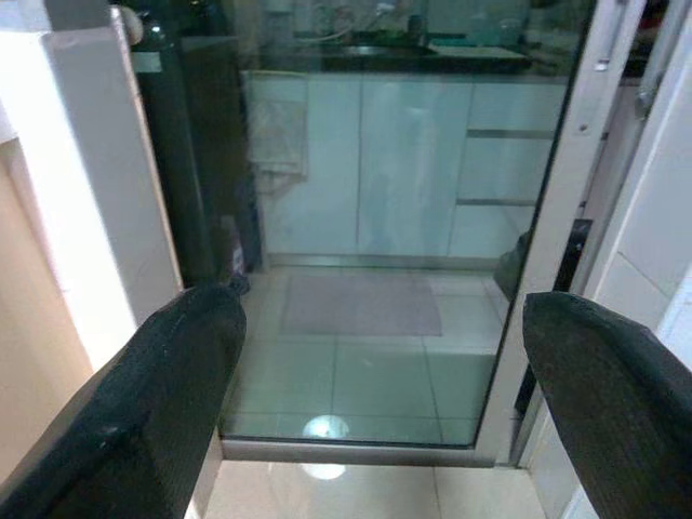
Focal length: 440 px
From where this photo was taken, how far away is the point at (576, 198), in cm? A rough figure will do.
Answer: 68
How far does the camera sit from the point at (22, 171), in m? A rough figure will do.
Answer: 0.43
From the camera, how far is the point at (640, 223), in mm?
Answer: 646
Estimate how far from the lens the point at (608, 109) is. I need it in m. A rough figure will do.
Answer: 0.61
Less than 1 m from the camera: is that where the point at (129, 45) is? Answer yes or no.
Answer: yes
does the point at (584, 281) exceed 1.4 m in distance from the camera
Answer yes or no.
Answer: no
